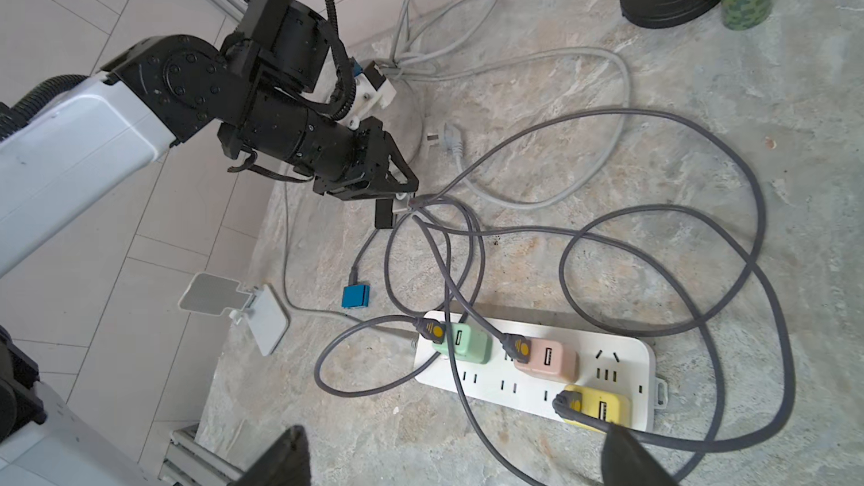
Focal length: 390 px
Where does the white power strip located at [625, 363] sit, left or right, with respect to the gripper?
Right
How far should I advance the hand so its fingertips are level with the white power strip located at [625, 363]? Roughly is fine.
171 mm
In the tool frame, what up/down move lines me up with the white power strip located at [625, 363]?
149 mm down
